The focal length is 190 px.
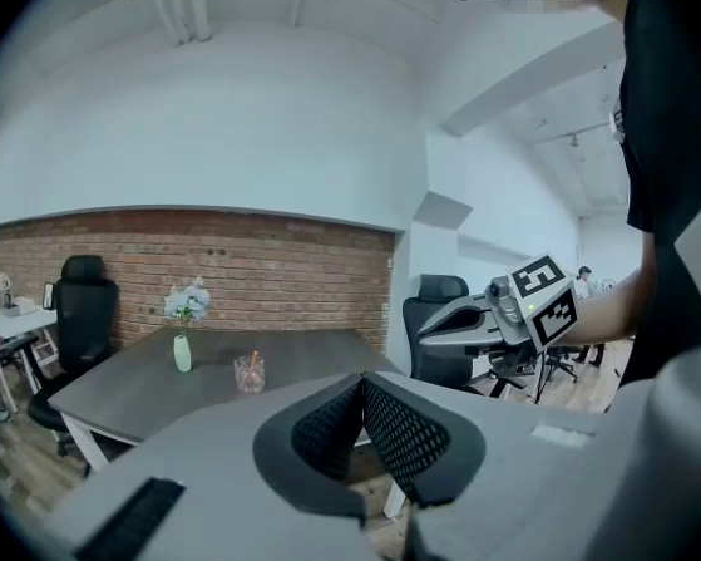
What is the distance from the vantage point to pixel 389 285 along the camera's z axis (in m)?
1.29

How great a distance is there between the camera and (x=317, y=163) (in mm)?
943

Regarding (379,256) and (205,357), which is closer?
(205,357)

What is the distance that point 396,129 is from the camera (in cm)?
107.5

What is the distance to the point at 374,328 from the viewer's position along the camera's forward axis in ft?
4.17

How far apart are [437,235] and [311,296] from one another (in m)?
0.89

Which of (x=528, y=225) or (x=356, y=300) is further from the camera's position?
(x=528, y=225)

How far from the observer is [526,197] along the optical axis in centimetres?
160.4

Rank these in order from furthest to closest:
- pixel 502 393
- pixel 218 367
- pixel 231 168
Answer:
pixel 502 393 → pixel 231 168 → pixel 218 367

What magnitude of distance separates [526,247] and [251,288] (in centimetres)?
263.8

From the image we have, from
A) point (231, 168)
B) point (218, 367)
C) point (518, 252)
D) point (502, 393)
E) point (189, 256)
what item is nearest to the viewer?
point (218, 367)

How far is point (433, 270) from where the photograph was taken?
1.15m

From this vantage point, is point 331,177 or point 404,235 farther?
point 404,235

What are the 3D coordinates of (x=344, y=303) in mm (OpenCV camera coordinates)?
(-41, 144, 1195)

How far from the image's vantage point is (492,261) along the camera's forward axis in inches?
59.99

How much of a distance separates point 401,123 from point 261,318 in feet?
5.25

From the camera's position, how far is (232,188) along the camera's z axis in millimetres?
824

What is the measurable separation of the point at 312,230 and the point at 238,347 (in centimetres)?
74.2

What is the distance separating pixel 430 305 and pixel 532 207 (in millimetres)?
2172

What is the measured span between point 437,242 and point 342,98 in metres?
1.15

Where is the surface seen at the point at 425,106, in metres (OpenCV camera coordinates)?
(0.533, -1.292, 1.021)

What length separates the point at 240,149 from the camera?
810 millimetres

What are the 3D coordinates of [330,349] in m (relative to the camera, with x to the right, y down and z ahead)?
(-0.099, 0.334, 0.890)
